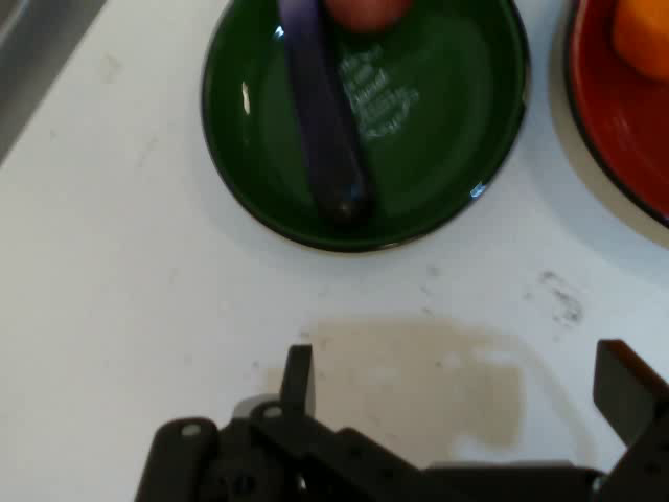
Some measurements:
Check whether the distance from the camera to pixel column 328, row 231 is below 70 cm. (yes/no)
Yes.
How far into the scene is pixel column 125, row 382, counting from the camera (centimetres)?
47 cm.
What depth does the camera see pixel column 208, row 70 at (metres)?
0.44 m.
